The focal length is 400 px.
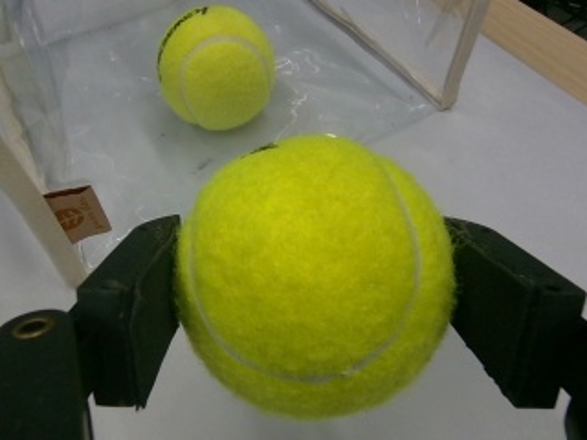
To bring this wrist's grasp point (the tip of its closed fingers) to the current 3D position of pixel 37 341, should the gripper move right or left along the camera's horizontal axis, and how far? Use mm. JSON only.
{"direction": "left", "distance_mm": 43}

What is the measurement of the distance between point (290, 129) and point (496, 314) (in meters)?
0.19

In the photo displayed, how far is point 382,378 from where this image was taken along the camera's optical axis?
0.210 ft

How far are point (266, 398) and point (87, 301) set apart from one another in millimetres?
34

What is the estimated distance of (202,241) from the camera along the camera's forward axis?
6.6cm

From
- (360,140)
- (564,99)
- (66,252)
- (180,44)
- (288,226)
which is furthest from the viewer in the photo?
(564,99)

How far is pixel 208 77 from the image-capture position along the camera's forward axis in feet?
0.65

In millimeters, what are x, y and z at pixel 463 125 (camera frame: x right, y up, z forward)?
(106, 59, 255)

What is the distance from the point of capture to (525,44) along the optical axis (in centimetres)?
33.3

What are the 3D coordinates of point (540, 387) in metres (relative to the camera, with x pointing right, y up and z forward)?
(0.043, -0.029, 0.071)

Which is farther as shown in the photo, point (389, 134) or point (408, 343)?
point (389, 134)

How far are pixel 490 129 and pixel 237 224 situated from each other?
9.39 inches

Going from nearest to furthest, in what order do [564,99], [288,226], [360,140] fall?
[288,226]
[360,140]
[564,99]

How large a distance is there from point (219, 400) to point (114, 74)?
0.23 metres

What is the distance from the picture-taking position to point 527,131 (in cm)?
25.4

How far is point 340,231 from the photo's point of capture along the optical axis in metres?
0.06

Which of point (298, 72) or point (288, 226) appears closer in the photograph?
point (288, 226)

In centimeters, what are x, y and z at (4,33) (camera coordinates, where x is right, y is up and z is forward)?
(-21.0, 13.6, 27.8)

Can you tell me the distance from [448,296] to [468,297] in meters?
0.01

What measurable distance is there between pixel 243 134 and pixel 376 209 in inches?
7.67

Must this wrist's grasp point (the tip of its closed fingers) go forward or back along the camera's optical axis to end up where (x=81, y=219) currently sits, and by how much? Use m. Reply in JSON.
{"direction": "forward", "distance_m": 0.050}

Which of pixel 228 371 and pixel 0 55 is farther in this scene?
pixel 0 55

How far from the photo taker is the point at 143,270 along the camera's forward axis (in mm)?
69

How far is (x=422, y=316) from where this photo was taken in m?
0.07

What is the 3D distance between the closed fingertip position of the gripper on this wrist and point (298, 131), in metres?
0.15

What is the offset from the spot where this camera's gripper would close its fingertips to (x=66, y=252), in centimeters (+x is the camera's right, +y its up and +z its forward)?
(-10.2, -0.6, 5.5)

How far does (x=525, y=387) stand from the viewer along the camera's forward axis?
0.231 ft
